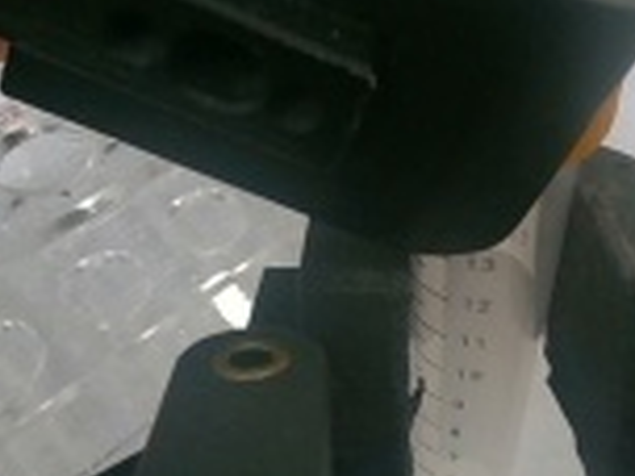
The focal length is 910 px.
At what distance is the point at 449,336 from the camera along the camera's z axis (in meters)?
0.09

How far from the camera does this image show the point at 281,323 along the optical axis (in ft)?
0.27

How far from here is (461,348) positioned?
92 mm

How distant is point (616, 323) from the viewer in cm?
7.7

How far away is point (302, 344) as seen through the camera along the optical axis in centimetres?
7.6

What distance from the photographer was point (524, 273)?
0.09 metres

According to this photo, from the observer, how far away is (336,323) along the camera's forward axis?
0.257 ft

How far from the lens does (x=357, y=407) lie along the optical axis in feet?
0.27
